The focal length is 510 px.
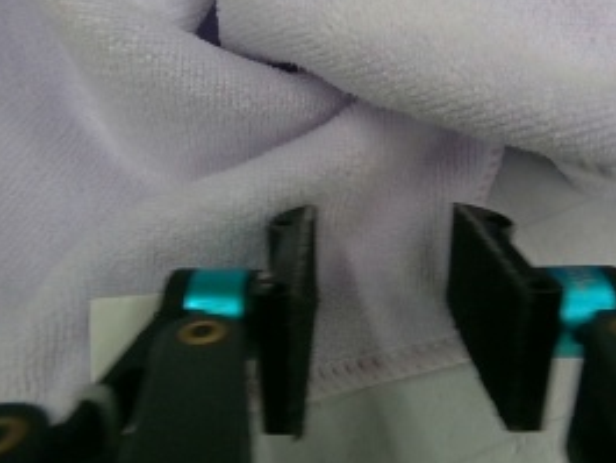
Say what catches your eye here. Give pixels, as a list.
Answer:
- towel [538,57]

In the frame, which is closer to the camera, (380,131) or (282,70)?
(380,131)

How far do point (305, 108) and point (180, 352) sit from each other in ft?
0.193

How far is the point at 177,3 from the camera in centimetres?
12.7

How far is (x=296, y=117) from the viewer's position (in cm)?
10.4

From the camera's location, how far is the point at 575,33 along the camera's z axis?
9.5cm

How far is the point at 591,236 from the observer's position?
0.357 feet

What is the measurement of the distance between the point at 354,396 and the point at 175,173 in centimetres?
5.9

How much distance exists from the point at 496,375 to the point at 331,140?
5.2cm

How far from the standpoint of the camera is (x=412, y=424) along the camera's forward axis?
3.83 inches

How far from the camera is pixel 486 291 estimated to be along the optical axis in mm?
78

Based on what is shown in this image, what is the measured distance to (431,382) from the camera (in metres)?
0.100

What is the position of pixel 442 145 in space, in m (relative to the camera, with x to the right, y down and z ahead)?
(0.028, -0.018, 0.102)

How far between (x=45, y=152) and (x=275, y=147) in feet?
0.163

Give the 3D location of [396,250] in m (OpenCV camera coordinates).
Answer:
(0.017, 0.004, 0.096)

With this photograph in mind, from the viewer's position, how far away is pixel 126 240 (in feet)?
0.320
